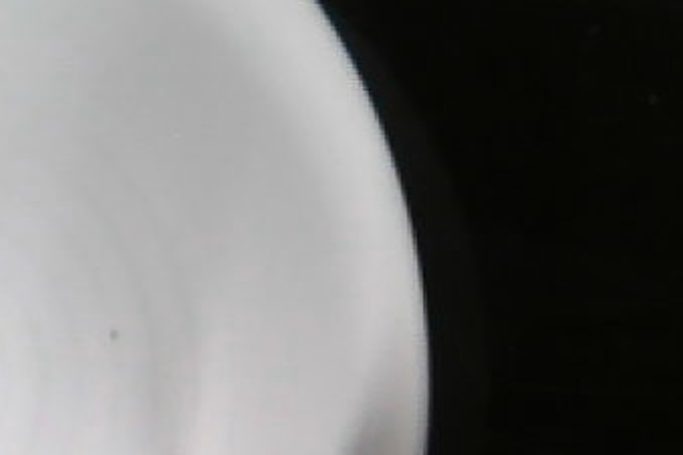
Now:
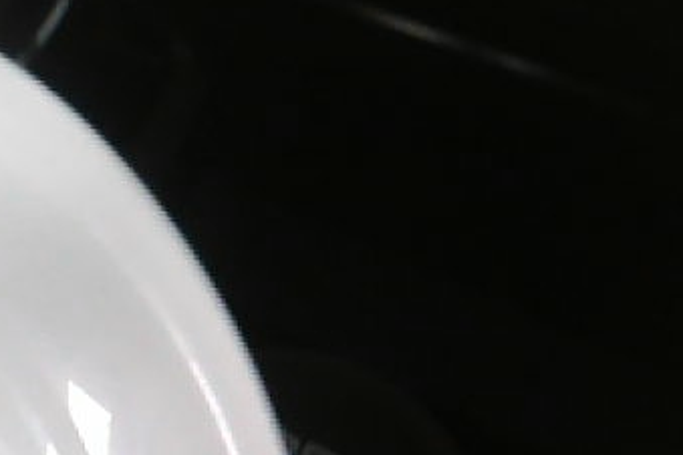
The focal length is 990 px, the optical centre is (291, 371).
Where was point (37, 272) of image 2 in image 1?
out of view
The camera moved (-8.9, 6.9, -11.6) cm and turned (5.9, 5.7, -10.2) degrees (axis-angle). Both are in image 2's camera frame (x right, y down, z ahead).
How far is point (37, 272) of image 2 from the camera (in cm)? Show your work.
In image 1: out of view, so can't triangulate
Estimated depth ≈ 13.5 cm
